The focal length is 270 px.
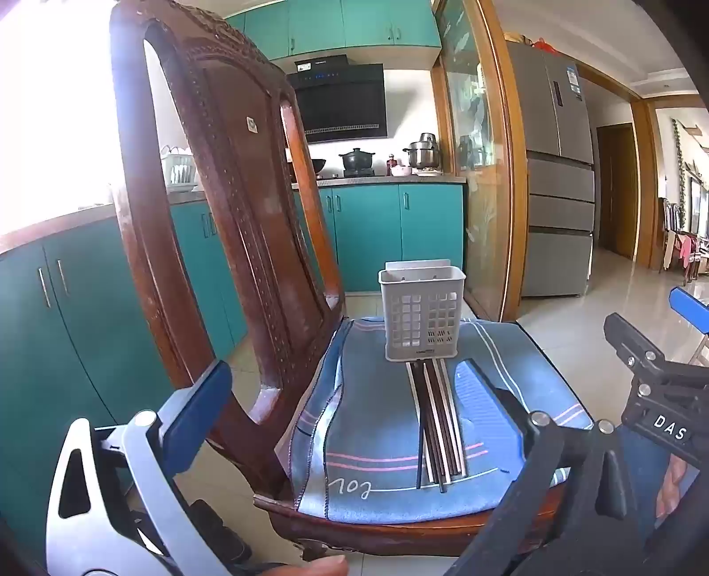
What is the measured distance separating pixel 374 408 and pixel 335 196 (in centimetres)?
144.5

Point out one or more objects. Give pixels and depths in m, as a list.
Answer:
- wooden chair (230, 212): 0.246 m
- blue cloth (368, 426): 0.320 m
- grey slotted holder (421, 310): 0.424 m

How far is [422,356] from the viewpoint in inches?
17.83

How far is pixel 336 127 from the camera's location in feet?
5.835

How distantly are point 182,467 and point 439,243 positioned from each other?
1.736 m

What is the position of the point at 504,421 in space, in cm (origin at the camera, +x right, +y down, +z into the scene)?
(5.2, 4.3, 6.8)

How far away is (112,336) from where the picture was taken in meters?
0.542

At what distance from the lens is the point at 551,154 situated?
1.167 meters

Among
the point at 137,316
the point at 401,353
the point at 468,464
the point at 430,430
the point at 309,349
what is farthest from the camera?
the point at 137,316

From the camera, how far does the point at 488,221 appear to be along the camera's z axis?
122.6 cm

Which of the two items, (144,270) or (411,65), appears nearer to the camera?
(144,270)

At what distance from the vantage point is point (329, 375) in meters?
0.425

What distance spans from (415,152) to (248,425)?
1.994 metres

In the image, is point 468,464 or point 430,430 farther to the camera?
point 430,430

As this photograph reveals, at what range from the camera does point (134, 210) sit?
0.442 feet

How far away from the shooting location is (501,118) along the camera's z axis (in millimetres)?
854

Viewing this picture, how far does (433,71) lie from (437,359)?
7.255ft

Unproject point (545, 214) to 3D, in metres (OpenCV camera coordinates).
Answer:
(1.259, -0.439, 1.305)
